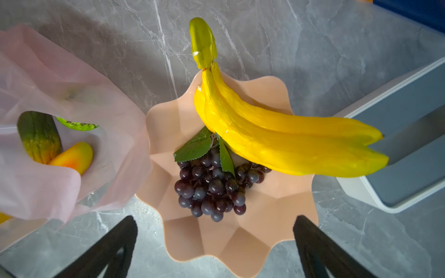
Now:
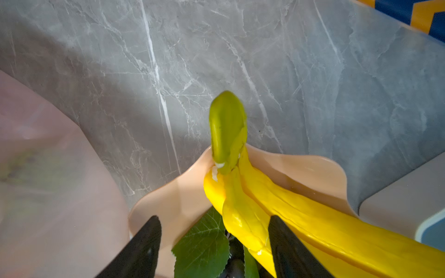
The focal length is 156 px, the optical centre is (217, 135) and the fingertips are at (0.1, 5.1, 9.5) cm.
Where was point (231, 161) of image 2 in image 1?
[204, 59]
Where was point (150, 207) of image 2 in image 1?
[158, 114]
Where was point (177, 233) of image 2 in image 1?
[177, 145]
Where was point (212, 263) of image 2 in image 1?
[199, 150]
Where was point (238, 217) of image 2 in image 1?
[212, 107]
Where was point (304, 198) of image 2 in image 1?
[261, 108]
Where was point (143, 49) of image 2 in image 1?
[153, 23]
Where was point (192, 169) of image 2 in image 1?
[186, 93]
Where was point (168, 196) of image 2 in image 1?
[170, 111]
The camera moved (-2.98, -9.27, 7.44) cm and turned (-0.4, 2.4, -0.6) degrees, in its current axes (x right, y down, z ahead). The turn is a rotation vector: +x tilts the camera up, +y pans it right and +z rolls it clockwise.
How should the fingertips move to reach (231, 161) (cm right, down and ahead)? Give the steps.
Same point in image 1: (204, 59)
Lens distortion: small, but non-square pixels can throw off triangulation
Depth ≈ 9.6 cm
Right of the camera = (x - centre x) × depth / focal length = (231 - 217) × 9.6 / 156 = 0.9 cm
Down from the camera = (y - centre y) × depth / focal length = (161 - 135) × 9.6 / 156 = 1.6 cm
Offset = (right, down, depth) - fingertips = (0.9, 1.6, 9.6) - (0.1, 5.1, 9.5) = (0.8, -3.5, 0.1) cm
Between the fingers? no
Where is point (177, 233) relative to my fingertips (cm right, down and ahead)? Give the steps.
Same point in image 1: (177, 145)
Lens distortion: small
With the camera's turn undone = (177, 145) rotated by (0.4, -2.4, 0.6) degrees = (170, 144)
Shift in y = 144 - 233 = -89 px
Pixels from centre = 144 - 135 = 9 px
Depth = (focal length × move down - pixels from centre × move ahead) / shift = (156 × (-9.27) - 9 × 7.44) / (-89) = (-1446.12 - 66.96) / (-89) = -1513.08 / (-89) = 17.0 cm
Right of the camera ≈ -4.4 cm
Down from the camera ≈ 9.9 cm
Offset = (right, down, depth) - fingertips = (-4.4, 9.9, 17.0) - (0.1, 5.1, 9.5) = (-4.5, 4.8, 7.5) cm
Between the fingers? no
